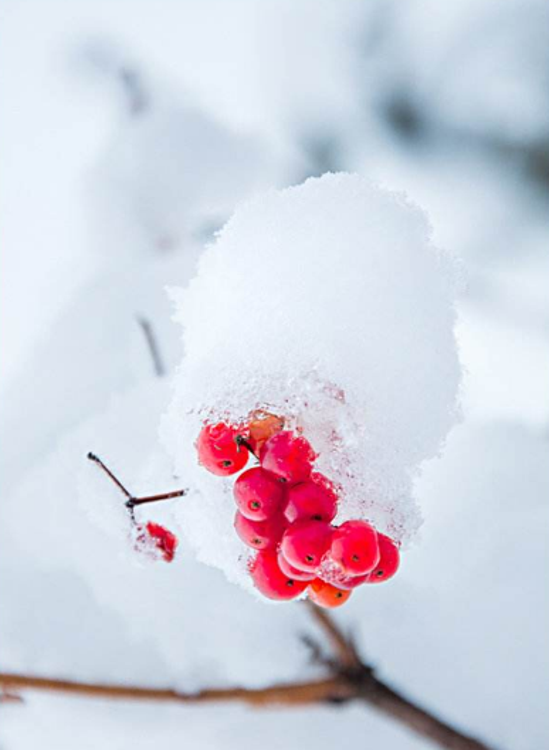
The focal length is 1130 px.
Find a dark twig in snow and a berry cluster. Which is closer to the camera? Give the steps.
Dark twig in snow: at (128, 495), depth ≈ 20.9 cm
Berry cluster: at (292, 515), depth ≈ 18.9 cm
Depths: 18.9 < 20.9
Closer: berry cluster
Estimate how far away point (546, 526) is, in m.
0.274
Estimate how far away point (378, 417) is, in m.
0.187
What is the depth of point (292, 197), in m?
0.196
